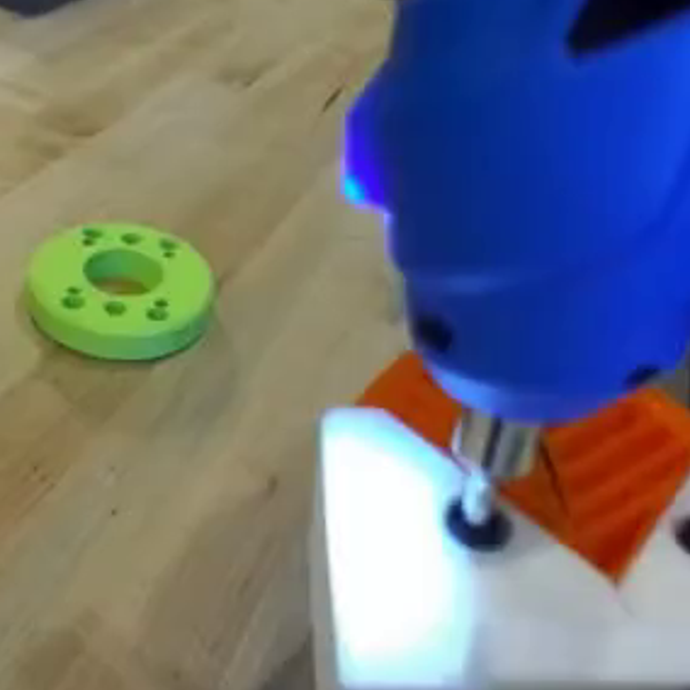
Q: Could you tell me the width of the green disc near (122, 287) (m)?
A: 0.087 metres
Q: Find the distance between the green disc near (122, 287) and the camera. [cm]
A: 43.6 centimetres
